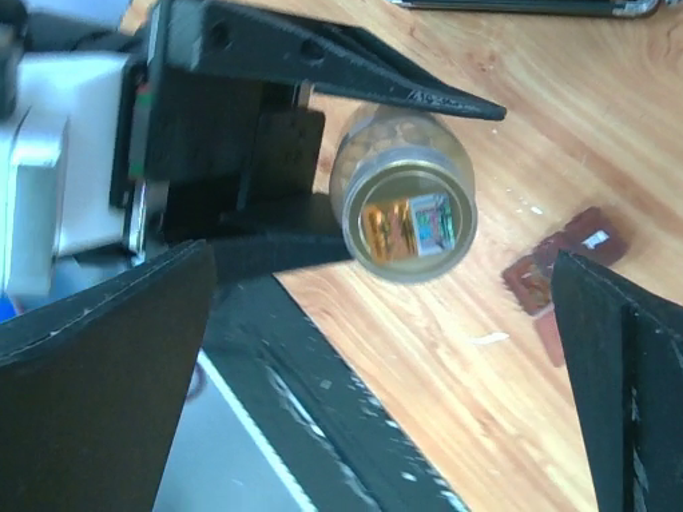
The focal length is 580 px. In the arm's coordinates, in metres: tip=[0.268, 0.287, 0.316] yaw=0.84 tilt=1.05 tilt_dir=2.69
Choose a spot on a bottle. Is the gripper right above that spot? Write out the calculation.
Bottle: at (402, 185)
Spot straight below the gripper: (414, 256)
Gap right in the picture ~ 0.000 m
Gap up in the picture ~ 0.020 m
Picture right, in the arm's axes = (cos(yaw), sin(yaw)) = (cos(0.84), sin(0.84)) = (0.667, 0.745)
Picture up, in the arm's axes = (-sin(yaw), cos(yaw)) = (-0.745, 0.667)
Move = gap right * picture right + gap up * picture up = 0.000 * (0.667, 0.745) + 0.020 * (-0.745, 0.667) = (-0.015, 0.013) m
Target = tip + move = (0.268, 0.287) + (-0.015, 0.013) = (0.253, 0.300) m
Length of the move = sqrt((-0.015)**2 + 0.013**2) = 0.01985 m
Lined up (within 0.02 m)? 0.01985 < 0.02, so yes
